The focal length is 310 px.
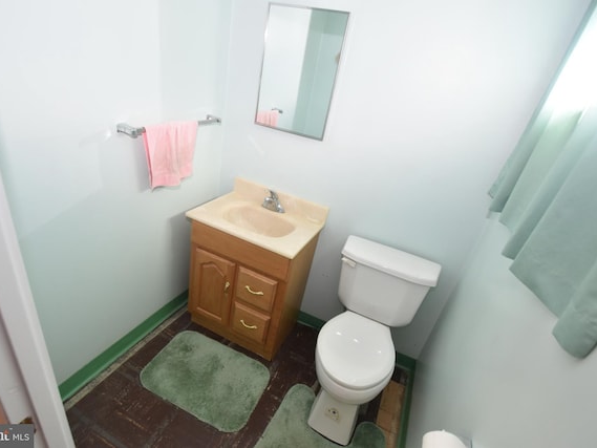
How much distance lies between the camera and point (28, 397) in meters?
0.71

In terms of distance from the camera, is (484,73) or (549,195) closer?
(549,195)

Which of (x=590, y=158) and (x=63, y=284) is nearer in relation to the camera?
(x=590, y=158)

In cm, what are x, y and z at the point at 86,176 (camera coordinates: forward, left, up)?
(118, 82, 18)

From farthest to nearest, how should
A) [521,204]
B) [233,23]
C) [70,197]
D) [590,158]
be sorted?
[233,23]
[70,197]
[521,204]
[590,158]

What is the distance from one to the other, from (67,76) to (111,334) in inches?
48.6

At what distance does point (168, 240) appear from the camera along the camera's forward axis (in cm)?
175

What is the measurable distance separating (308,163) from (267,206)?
38 cm

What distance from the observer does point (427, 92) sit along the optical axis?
141 cm

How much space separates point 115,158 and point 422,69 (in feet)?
4.53

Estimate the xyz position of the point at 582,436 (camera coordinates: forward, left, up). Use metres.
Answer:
(0.52, -0.48, -0.36)

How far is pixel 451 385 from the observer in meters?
1.20

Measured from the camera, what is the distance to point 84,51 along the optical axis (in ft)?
3.40

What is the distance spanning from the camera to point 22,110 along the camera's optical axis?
0.94 metres

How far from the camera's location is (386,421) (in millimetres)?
1644

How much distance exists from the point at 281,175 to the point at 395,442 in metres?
1.53

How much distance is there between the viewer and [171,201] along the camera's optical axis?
65.6 inches

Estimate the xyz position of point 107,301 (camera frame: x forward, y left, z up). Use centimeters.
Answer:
(151, 94, -38)

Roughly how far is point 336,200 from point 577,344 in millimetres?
1278

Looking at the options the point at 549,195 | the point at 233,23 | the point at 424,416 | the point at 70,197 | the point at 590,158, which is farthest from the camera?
the point at 233,23

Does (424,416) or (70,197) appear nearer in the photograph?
(70,197)

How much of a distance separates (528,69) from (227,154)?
60.6 inches

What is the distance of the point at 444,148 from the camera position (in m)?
1.46
